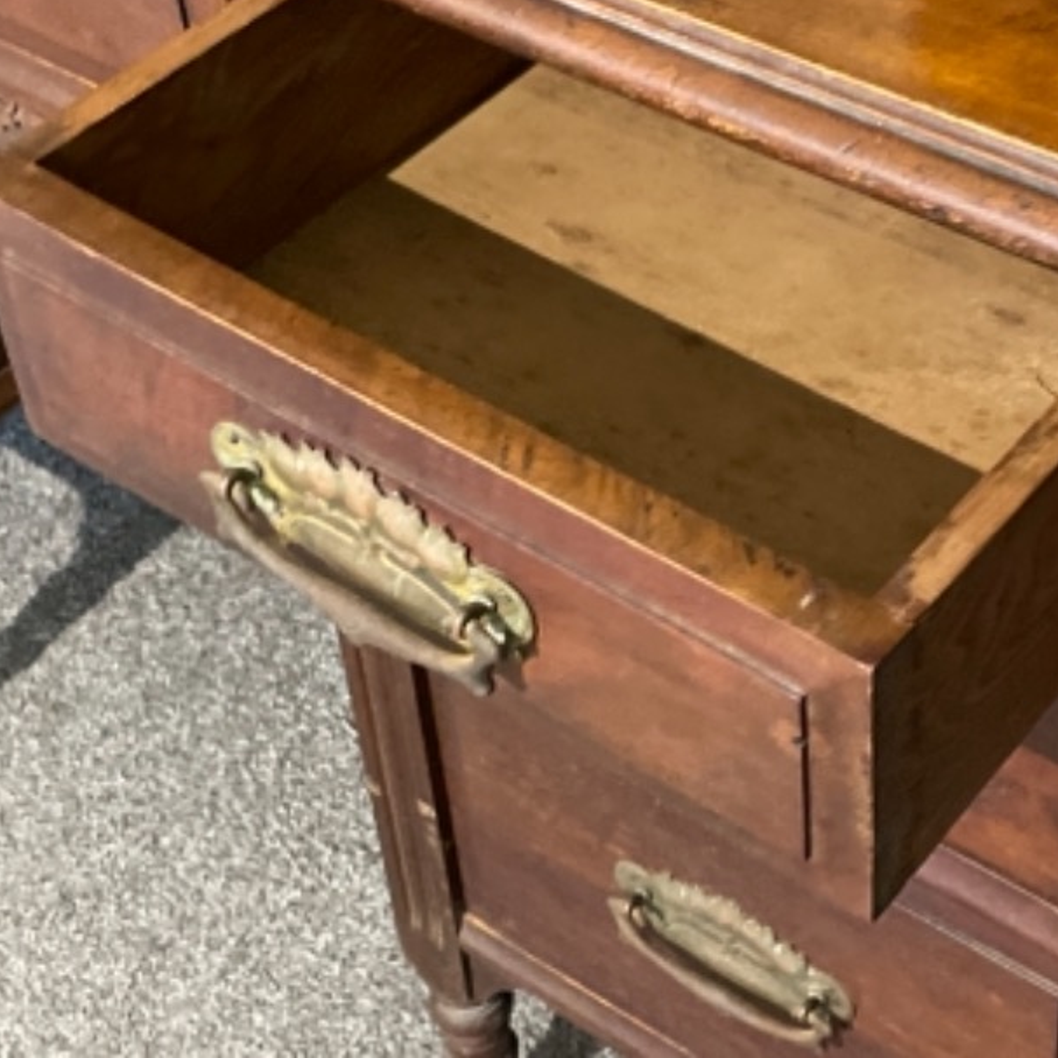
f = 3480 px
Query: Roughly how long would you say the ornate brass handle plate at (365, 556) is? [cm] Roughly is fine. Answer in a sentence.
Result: Measured along its longest side, the ornate brass handle plate at (365, 556) is about 10 cm.
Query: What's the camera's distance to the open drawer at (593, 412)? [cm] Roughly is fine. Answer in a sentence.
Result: The distance from the camera to the open drawer at (593, 412) is 104 cm.
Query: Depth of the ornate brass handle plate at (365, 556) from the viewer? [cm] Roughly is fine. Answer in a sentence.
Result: Along the camera's viewing axis, the ornate brass handle plate at (365, 556) is 97 cm out.
